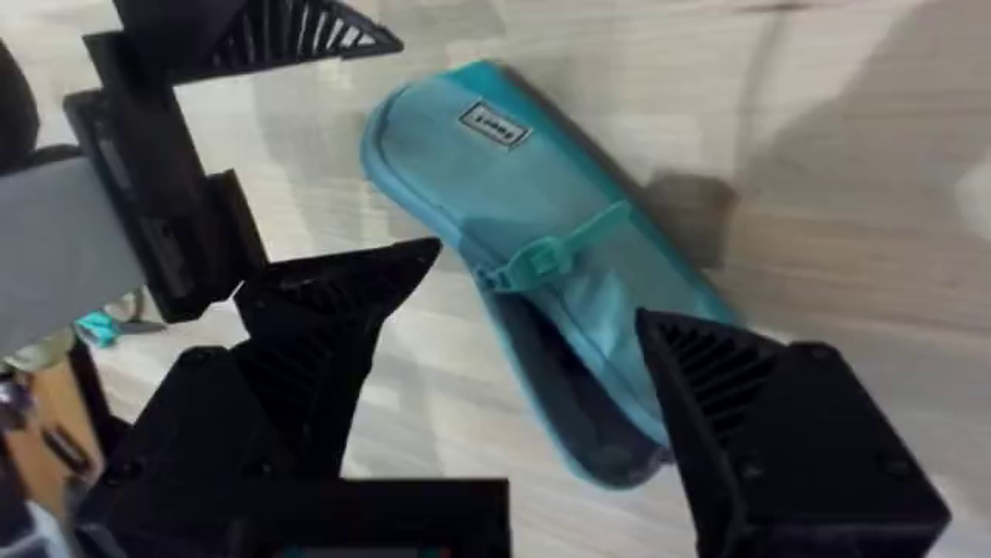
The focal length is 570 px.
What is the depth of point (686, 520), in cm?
34.8
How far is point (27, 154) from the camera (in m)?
0.233
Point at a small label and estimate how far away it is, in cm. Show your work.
Location: (480, 118)
Edge pixels: (468, 110), (522, 142)
Size in pixels = sqrt((522 - 468)^2 + (142 - 110)^2) = 63 px
Actual size: about 3.3 cm
Depth = focal length * actual size / size in pixels = 570 * 3.3 / 63 = 29.9 cm
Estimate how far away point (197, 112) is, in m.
0.468
